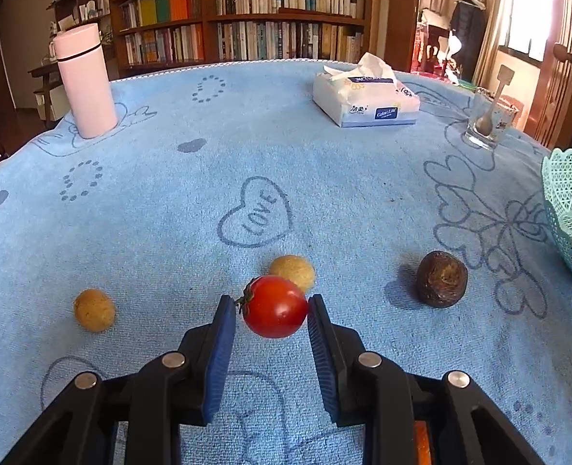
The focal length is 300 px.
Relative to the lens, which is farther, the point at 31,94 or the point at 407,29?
the point at 31,94

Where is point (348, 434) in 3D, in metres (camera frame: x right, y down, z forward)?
(0.034, 0.104, 0.125)

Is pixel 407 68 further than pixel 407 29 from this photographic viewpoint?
Yes

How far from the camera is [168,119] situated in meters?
0.357

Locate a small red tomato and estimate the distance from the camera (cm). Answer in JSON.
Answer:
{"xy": [274, 305], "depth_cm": 11.0}

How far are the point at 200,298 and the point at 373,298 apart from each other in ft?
0.365

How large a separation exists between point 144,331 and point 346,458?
13.5 cm

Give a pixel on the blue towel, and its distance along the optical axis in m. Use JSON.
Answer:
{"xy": [225, 149], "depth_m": 0.294}

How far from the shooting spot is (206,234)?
21.8 cm

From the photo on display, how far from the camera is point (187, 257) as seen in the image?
20.1cm

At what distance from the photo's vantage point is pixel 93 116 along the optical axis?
321 mm

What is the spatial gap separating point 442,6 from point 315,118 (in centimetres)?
510.2

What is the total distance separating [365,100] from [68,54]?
37.4cm

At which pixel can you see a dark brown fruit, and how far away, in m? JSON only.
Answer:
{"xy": [441, 279], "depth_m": 0.173}

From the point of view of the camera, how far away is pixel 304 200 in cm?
24.9

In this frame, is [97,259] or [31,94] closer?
[97,259]

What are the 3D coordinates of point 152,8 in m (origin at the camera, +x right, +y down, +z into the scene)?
(-0.789, -1.357, 1.286)

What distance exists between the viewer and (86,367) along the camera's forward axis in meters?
0.136

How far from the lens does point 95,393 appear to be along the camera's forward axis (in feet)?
0.182

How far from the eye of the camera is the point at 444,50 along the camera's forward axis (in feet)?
7.487

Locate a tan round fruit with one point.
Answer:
[292, 271]
